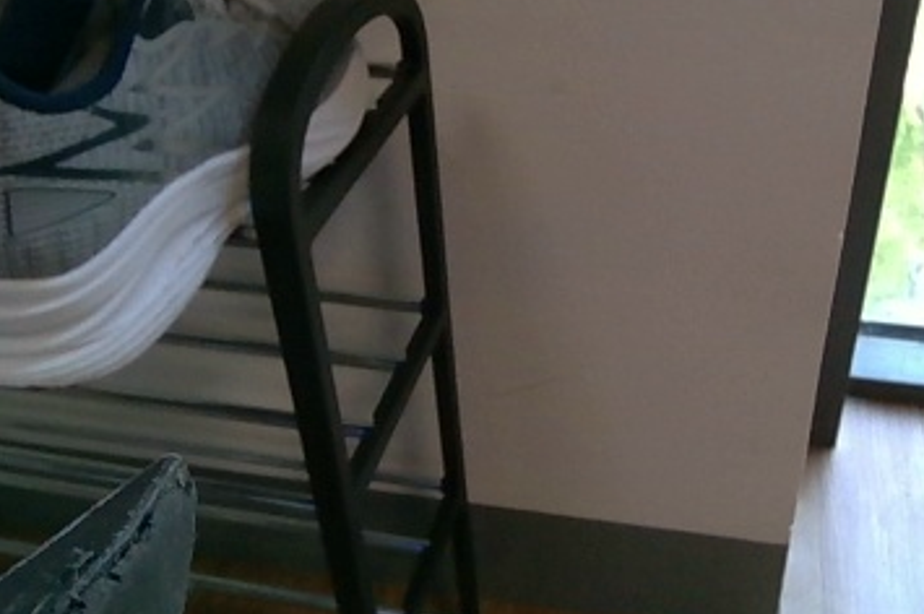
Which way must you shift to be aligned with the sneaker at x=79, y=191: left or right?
Left
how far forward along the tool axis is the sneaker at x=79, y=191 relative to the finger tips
Approx. 248 mm
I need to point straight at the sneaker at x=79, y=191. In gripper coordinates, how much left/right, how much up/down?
Left: 169 mm; down: 89 mm
